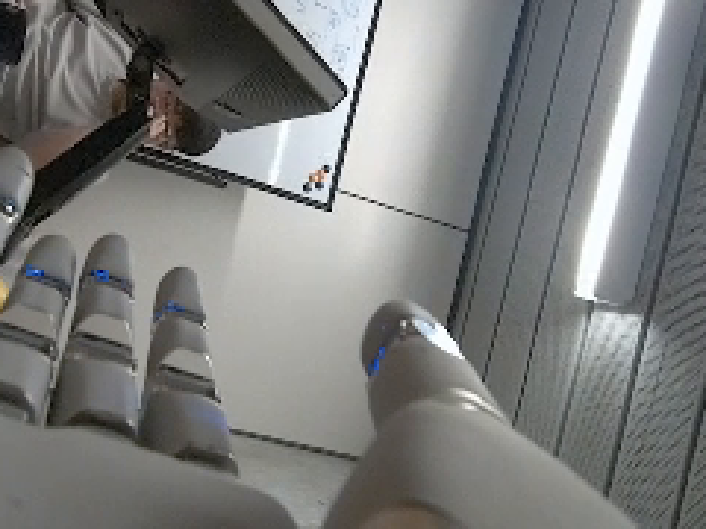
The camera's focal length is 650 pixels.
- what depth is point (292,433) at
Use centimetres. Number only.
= 235.1
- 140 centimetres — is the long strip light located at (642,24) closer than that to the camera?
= No.
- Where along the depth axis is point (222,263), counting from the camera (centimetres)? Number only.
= 217.5
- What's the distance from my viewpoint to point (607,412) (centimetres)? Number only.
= 186.9
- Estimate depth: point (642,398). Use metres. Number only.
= 1.789
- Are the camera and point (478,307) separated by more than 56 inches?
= Yes.
